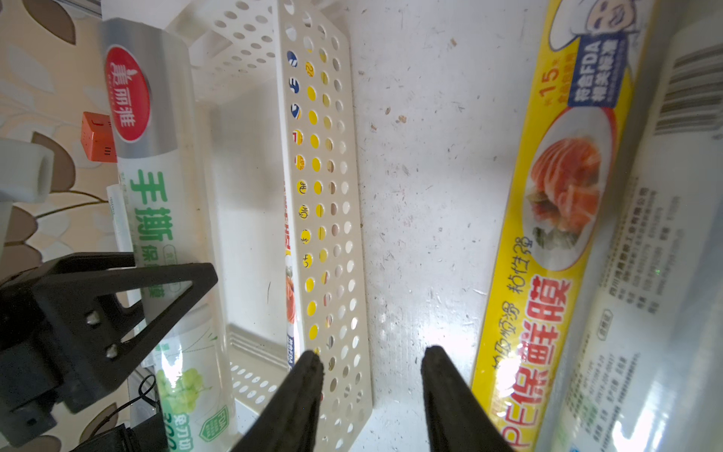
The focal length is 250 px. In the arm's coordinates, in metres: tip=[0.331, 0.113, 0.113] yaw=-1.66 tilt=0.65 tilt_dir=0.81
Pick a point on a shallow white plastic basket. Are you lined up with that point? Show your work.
Shallow white plastic basket: pixel (257, 135)
Where the gripper would land if lowered straight down: (441, 286)
Error right in the image ≈ -0.198 m
Error up in the image ≈ 0.123 m
Image right, in the arm's axes = (cos(yaw), sin(yaw)) = (cos(-1.66), sin(-1.66)) = (-0.089, -0.996)
Image up, in the arm's axes = (-sin(yaw), cos(yaw)) = (0.996, -0.089)
Move = error right · image right + error up · image up = -0.198 · (-0.089, -0.996) + 0.123 · (0.996, -0.089) = (0.140, 0.186) m
Target = tip + move = (0.331, 0.113) + (0.140, 0.186) = (0.471, 0.299) m
Distance to move = √(0.140² + 0.186²) = 0.233 m
Lined up (within 0.02 m)? 0.233 ≥ 0.02, so no
